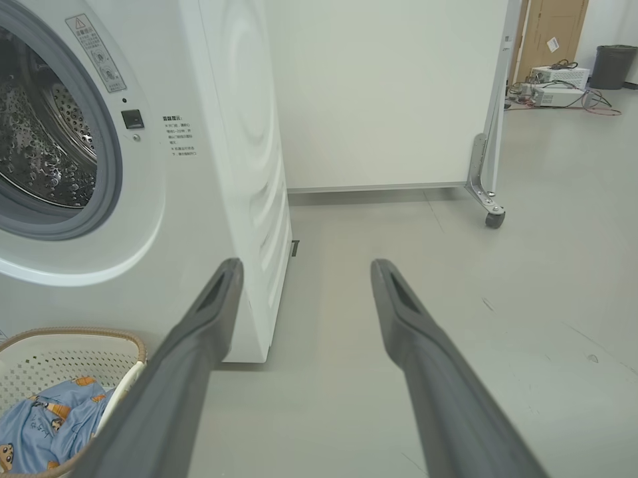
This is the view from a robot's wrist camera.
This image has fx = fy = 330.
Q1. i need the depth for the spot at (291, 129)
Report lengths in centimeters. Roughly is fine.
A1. approximately 103 cm

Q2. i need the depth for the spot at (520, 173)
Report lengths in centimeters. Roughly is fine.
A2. approximately 136 cm

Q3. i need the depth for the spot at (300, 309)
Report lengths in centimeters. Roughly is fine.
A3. approximately 76 cm

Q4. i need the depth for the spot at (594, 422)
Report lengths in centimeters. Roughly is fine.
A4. approximately 51 cm

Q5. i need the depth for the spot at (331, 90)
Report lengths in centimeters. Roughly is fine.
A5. approximately 97 cm

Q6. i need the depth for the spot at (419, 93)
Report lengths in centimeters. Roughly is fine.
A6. approximately 98 cm

